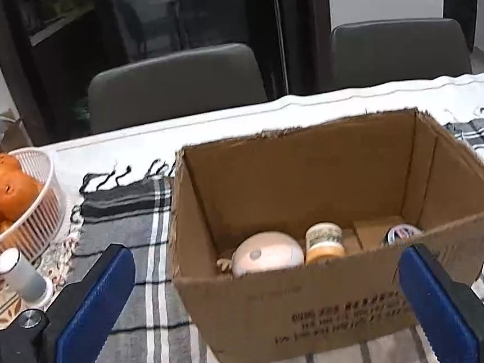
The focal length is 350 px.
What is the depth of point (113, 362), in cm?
27.6
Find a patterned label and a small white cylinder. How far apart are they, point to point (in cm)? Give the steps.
Patterned label: pixel (324, 241), depth: about 32.9 cm
Small white cylinder: pixel (17, 271), depth: about 30.4 cm
Gap in the image plane: about 34.6 cm
Depth gap = 32.9 - 30.4 = 2.5 cm
Total distance = sqrt(gap in the image plane^2 + depth gap^2) = sqrt(34.6^2 + 2.5^2) = 34.7 cm
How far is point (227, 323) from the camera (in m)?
0.213
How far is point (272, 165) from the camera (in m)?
0.320
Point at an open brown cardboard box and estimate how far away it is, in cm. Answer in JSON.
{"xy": [327, 276], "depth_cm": 19.2}
